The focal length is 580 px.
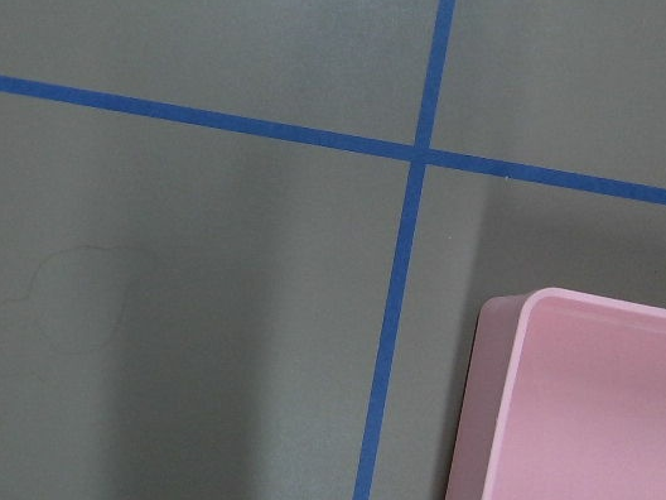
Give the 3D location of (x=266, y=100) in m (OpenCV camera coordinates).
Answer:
(-0.042, -0.094, 0.369)

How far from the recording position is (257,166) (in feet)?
1.207

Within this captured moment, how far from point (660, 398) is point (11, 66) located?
461 mm

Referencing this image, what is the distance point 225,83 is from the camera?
368mm

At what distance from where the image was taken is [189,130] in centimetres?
36.8

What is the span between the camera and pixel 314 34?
370 millimetres

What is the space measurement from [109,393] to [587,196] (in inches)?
12.85

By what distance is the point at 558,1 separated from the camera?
14.70 inches

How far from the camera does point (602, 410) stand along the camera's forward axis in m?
0.369

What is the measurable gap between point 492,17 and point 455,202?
0.393ft

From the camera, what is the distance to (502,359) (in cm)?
28.3

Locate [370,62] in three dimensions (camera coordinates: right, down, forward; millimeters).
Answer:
(23, -118, 370)

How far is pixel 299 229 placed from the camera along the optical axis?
36.8 centimetres

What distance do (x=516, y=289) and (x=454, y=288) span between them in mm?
39

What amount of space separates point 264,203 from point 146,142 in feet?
0.275

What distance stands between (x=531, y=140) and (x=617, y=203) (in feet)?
0.221

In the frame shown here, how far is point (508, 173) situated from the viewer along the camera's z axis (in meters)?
0.371

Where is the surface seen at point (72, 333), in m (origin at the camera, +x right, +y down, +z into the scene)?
(-0.164, 0.053, 0.364)
